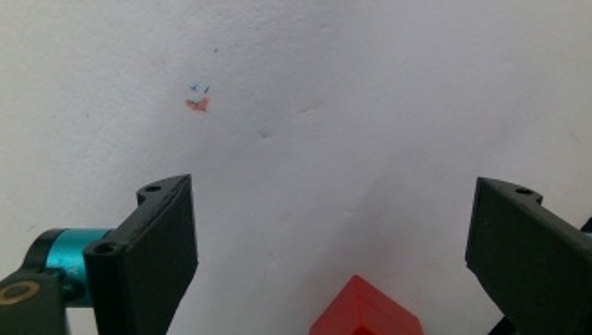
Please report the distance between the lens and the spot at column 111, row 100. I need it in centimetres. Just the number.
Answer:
15.9
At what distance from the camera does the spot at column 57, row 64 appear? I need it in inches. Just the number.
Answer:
6.3
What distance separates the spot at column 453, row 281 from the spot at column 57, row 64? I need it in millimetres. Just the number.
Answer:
182
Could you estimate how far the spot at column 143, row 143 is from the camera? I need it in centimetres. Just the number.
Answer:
16.0
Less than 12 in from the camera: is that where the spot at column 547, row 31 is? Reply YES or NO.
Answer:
YES
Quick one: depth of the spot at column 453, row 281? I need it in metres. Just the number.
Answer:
0.154
